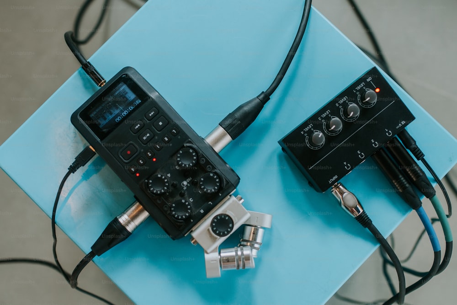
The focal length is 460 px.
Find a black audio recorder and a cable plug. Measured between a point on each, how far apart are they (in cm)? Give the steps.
Black audio recorder: at (155, 152), depth: about 41.6 cm
Cable plug: at (396, 179), depth: about 44.4 cm
Gap in the image plane: about 22.8 cm
Depth gap = 44.4 - 41.6 = 2.8 cm
Straight-line distance = sqrt(gap in the image plane^2 + depth gap^2) = sqrt(22.8^2 + 2.8^2) = 23.0 cm
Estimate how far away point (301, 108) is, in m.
0.464
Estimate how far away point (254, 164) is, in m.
0.458
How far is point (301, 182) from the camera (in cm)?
45.7
